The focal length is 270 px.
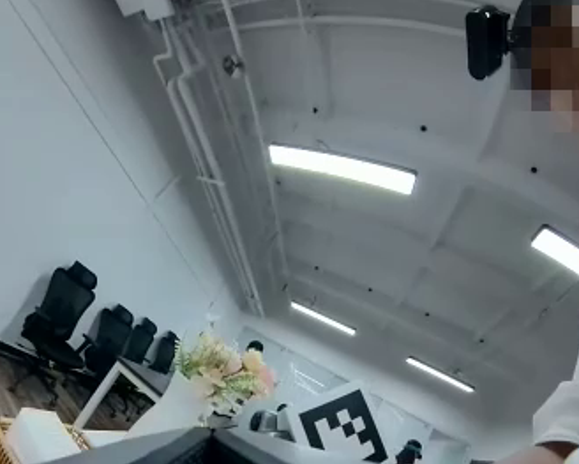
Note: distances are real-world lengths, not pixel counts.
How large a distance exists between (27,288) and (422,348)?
6.000m

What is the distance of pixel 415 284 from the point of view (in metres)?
4.059

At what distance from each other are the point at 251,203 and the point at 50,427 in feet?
13.211

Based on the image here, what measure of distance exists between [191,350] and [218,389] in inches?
2.73

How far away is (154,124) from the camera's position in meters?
2.538

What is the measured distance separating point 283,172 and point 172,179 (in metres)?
1.460

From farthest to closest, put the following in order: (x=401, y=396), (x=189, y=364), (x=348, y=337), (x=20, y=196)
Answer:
1. (x=348, y=337)
2. (x=401, y=396)
3. (x=20, y=196)
4. (x=189, y=364)

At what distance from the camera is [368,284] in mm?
4660

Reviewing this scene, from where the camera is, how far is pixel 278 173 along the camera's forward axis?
3.757 metres

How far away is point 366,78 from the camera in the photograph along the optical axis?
2375 mm

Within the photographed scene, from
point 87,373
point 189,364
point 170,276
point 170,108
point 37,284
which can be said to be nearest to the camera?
point 189,364

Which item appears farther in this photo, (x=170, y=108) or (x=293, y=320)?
(x=293, y=320)

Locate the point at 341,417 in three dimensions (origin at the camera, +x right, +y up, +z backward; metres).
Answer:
(0.039, -0.111, -0.143)

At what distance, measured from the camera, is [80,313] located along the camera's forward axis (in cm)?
182.7

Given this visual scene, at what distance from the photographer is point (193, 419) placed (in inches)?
11.04

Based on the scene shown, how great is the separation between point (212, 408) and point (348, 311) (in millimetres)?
5198

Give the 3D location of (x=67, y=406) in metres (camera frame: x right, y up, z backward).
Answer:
(-1.785, -1.390, -1.364)

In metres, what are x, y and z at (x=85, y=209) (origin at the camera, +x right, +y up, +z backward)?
(-1.775, 0.305, -1.979)

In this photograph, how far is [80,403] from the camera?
5.117ft

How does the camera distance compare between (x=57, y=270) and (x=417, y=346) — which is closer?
(x=57, y=270)

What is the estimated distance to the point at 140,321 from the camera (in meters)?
2.872

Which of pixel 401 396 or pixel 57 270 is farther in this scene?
pixel 401 396

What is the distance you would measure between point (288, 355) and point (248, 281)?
1.868 metres
